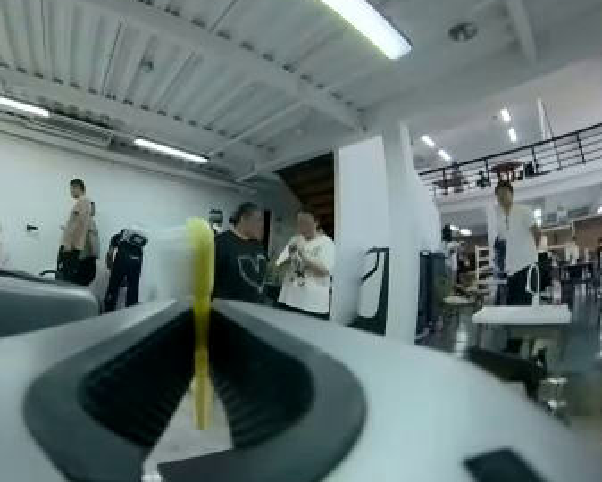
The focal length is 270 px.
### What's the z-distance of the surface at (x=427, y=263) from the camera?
327 cm

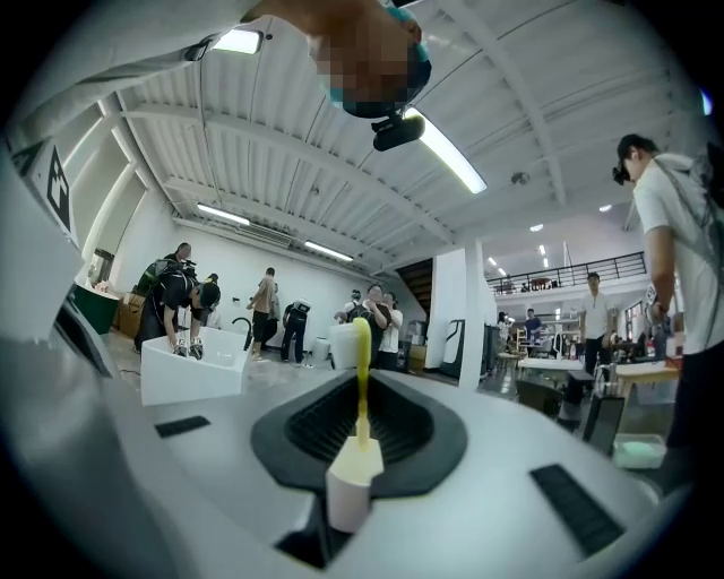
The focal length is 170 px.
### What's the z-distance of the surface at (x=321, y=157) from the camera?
165 cm

